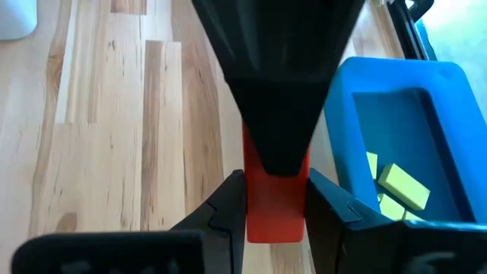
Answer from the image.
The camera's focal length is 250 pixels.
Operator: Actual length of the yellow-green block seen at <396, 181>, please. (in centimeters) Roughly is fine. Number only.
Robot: 6
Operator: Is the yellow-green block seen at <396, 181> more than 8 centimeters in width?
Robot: Nope.
